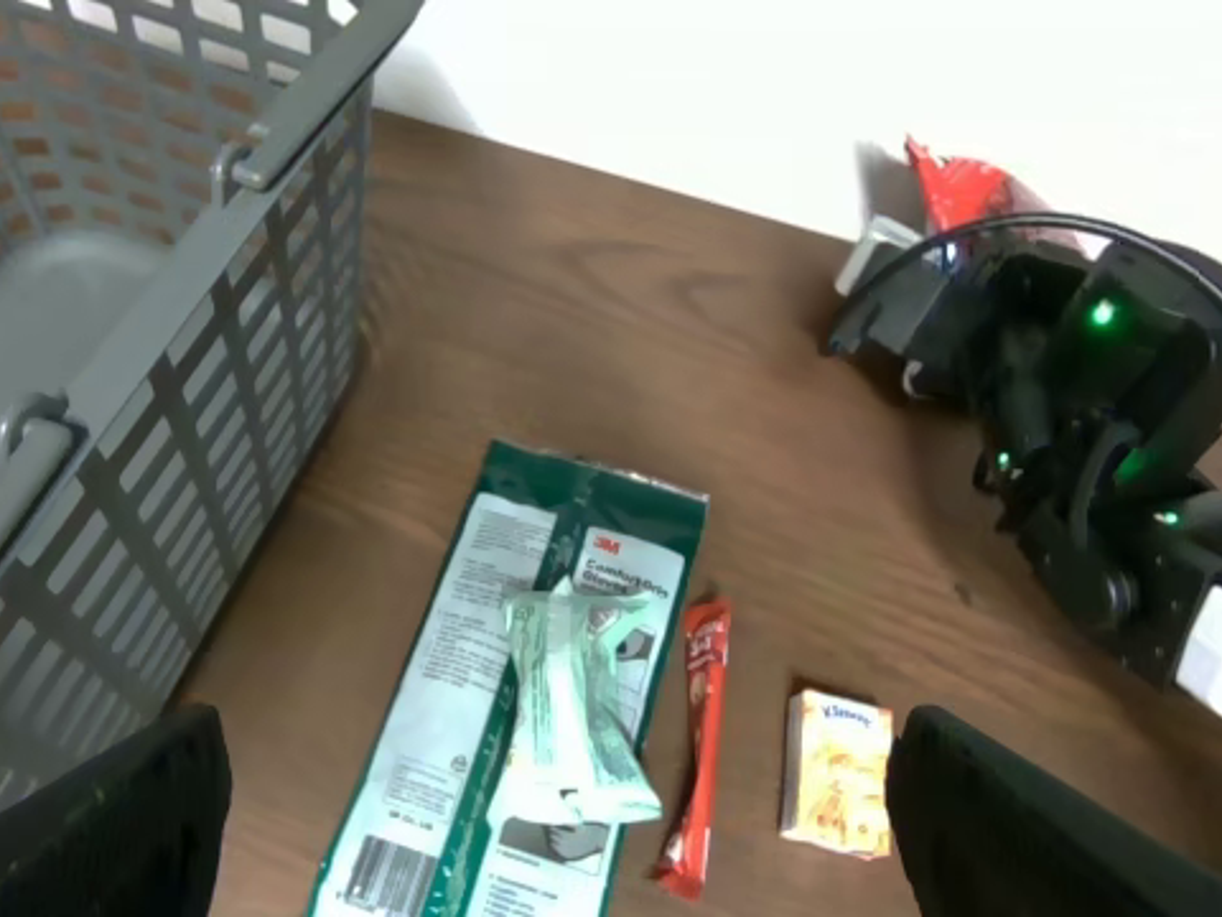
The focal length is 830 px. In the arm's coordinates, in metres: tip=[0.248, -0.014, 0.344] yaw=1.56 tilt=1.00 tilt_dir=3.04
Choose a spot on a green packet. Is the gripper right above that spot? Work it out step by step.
Green packet: at (566, 518)
Where the gripper would land: (435, 902)
Error right in the picture ≈ 0.061 m
Error up in the picture ≈ 0.206 m
Picture right, in the arm's axes = (cos(yaw), sin(yaw)) = (cos(1.56), sin(1.56)) = (0.011, 1.000)
Picture up, in the arm's axes = (-sin(yaw), cos(yaw)) = (-1.000, 0.011)
Move = error right * picture right + error up * picture up = 0.061 * (0.011, 1.000) + 0.206 * (-1.000, 0.011) = (-0.205, 0.063) m
New position = tip + move = (0.248, -0.014) + (-0.205, 0.063) = (0.043, 0.049) m
Distance to move = sqrt((-0.205)^2 + 0.063^2) = 0.214 m
Lined up (within 0.02 m)? 0.214 >= 0.02, so no
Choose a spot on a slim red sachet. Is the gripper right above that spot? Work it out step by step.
Slim red sachet: at (681, 874)
Where the gripper would land: (435, 902)
Error right in the picture ≈ 0.117 m
Error up in the picture ≈ 0.013 m
Picture right, in the arm's axes = (cos(yaw), sin(yaw)) = (cos(1.56), sin(1.56)) = (0.011, 1.000)
Picture up, in the arm's axes = (-sin(yaw), cos(yaw)) = (-1.000, 0.011)
Move = error right * picture right + error up * picture up = 0.117 * (0.011, 1.000) + 0.013 * (-1.000, 0.011) = (-0.012, 0.117) m
New position = tip + move = (0.248, -0.014) + (-0.012, 0.117) = (0.236, 0.103) m
Distance to move = sqrt((-0.012)^2 + 0.117^2) = 0.118 m
Lined up (within 0.02 m)? 0.118 >= 0.02, so no
